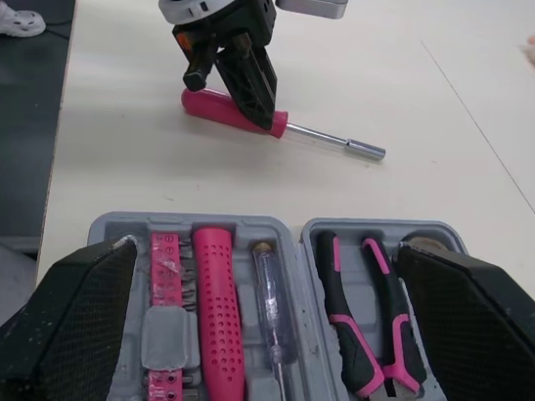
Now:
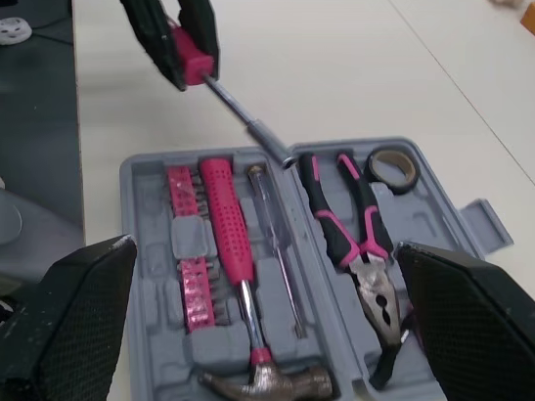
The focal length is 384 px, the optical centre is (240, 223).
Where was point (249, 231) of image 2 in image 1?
[245, 332]
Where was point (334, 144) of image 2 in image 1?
[361, 223]
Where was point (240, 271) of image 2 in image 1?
[226, 395]
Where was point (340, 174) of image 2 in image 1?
[365, 262]
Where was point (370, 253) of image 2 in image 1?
[397, 383]
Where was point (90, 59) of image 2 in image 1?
[82, 77]
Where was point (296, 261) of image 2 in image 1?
[302, 386]
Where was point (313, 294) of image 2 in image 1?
out of view
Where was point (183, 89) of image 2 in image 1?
moved
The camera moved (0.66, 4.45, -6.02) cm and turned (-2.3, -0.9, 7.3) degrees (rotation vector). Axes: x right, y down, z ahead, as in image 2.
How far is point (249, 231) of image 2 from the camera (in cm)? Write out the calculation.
Same point in image 1: (245, 332)
Lens distortion: small
Corrected for the turn = (245, 332) rotated by (2.3, 0.9, -7.3) degrees = (264, 314)
Parallax in y = 314 - 231 = 83 px
Pixels from centre = 314 - 223 = 91 px
Depth = (focal length * move down - pixels from centre * move ahead) / parallax = (384 * 4.45 - 91 * (-6.02)) / 83 = (1708.8 - (-547.82)) / 83 = 2256.62 / 83 = 27.2 cm
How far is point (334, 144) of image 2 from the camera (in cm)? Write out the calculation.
Same point in image 1: (361, 223)
Lens distortion: small
Corrected for the turn = (361, 223) rotated by (2.3, 0.9, -7.3) degrees = (366, 192)
Parallax in y = 192 - 144 = 48 px
Pixels from centre = 192 - 223 = -31 px
Depth = (focal length * move down - pixels from centre * move ahead) / parallax = (384 * 4.45 - (-31) * (-6.02)) / 48 = (1708.8 - 186.62) / 48 = 1522.18 / 48 = 31.7 cm
